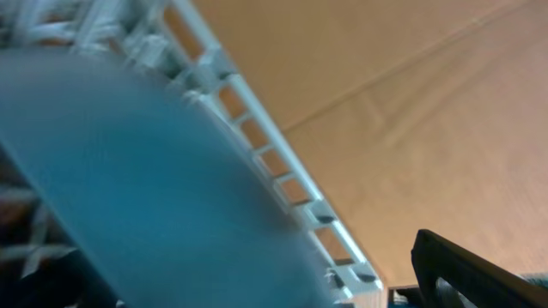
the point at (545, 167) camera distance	36.7cm
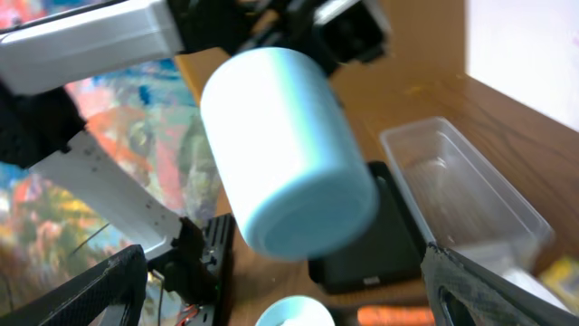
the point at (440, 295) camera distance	8.3cm
